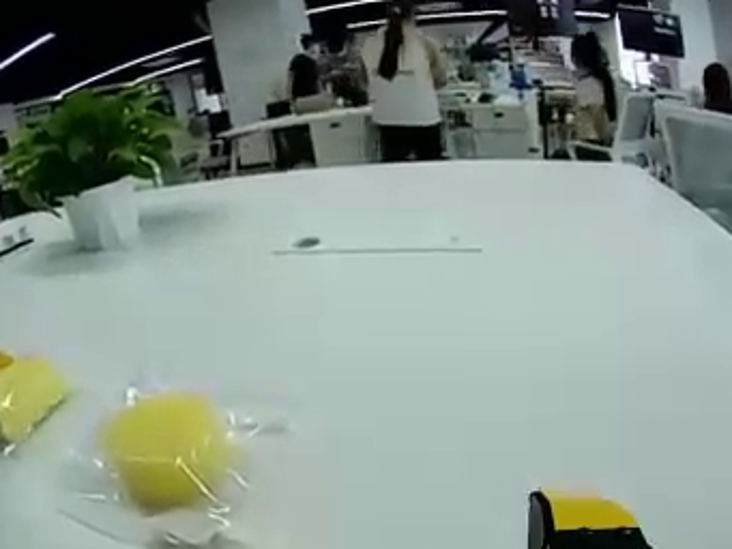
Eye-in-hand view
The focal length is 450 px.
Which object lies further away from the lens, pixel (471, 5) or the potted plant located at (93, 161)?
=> pixel (471, 5)
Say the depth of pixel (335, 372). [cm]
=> 38.0 centimeters
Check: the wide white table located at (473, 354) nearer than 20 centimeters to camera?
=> no
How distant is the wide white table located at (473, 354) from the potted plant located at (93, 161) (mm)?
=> 740 millimeters
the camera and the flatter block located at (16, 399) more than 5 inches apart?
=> yes
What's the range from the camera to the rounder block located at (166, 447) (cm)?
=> 24.0 centimeters
